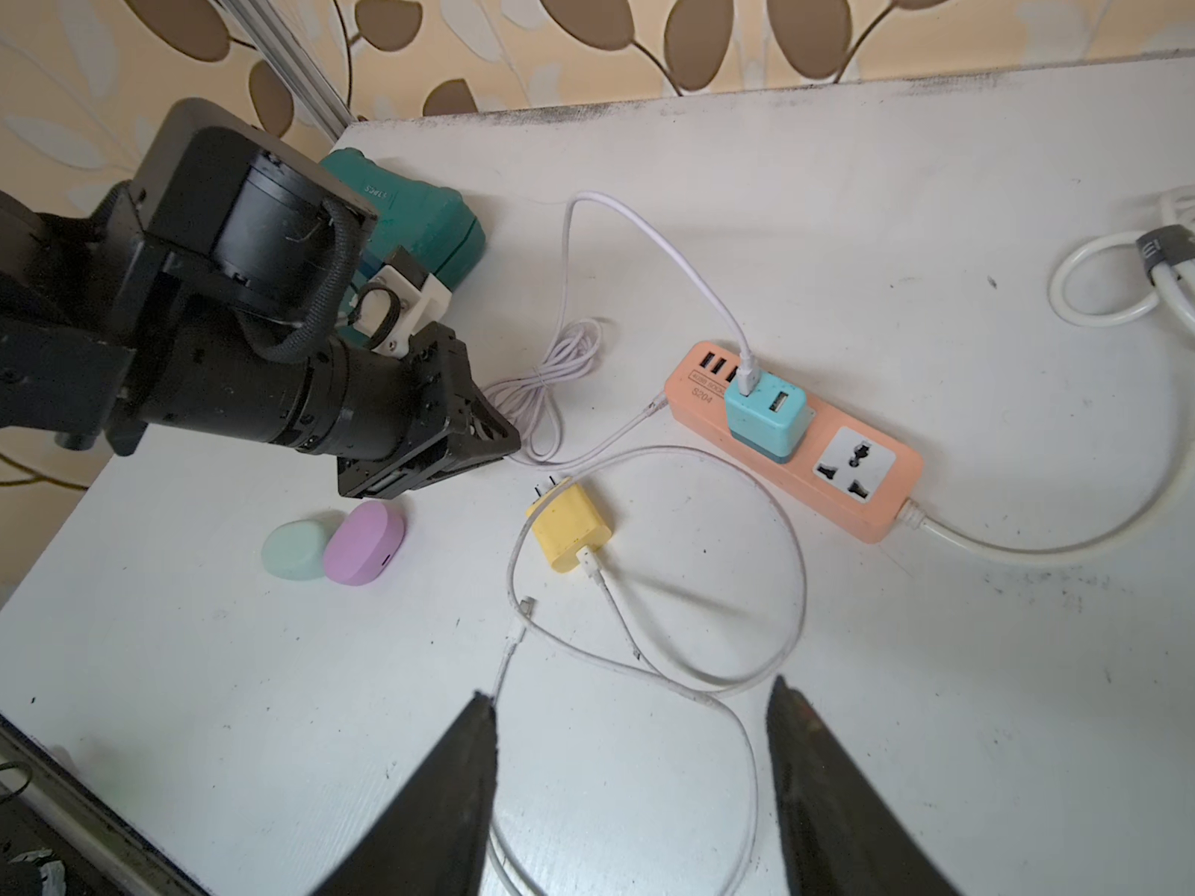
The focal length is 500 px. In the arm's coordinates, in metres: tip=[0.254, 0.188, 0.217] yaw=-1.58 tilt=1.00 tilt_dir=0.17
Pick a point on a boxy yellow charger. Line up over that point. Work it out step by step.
Boxy yellow charger: pixel (570, 529)
Going straight down, the gripper lands at: (736, 739)
Gap right in the picture ≈ -0.092 m
Gap up in the picture ≈ 0.110 m
Picture right, in the arm's axes = (cos(yaw), sin(yaw)) = (cos(-1.58), sin(-1.58)) = (-0.009, -1.000)
Picture up, in the arm's axes = (-sin(yaw), cos(yaw)) = (1.000, -0.009)
Move = gap right * picture right + gap up * picture up = -0.092 * (-0.009, -1.000) + 0.110 * (1.000, -0.009) = (0.111, 0.091) m
Goal = tip + move = (0.254, 0.188) + (0.111, 0.091) = (0.365, 0.279) m
Length of the move = sqrt(0.111^2 + 0.091^2) = 0.144 m
Lined up before the move (within 0.02 m)? 0.144 >= 0.02, so no
